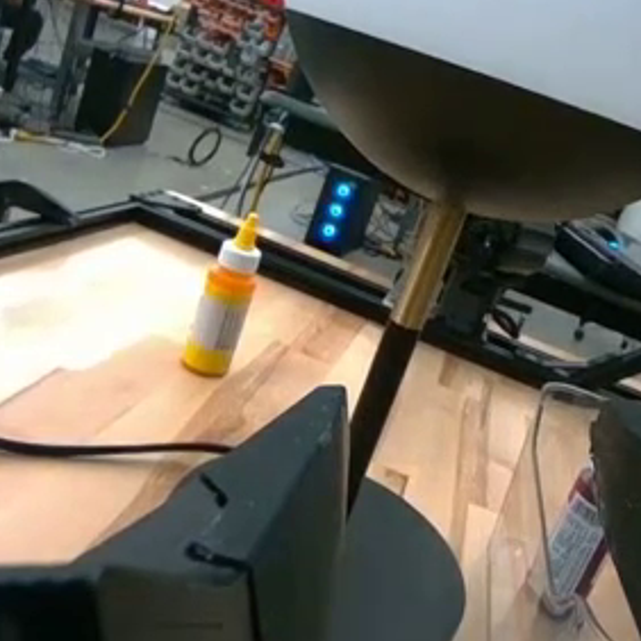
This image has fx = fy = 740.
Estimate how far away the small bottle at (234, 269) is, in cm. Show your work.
Physical size ~ 13.2 cm
Edge pixels: (203, 374), (252, 213)
Size in the image = sqrt((252 - 203)**2 + (374 - 213)**2) = 168 px
Depth = focal length * physical size / size in the image = 740 * 13.2 / 168 = 58.1 cm
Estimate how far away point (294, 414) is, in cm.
9.4
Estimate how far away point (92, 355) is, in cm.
53.3
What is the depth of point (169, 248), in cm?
79.6
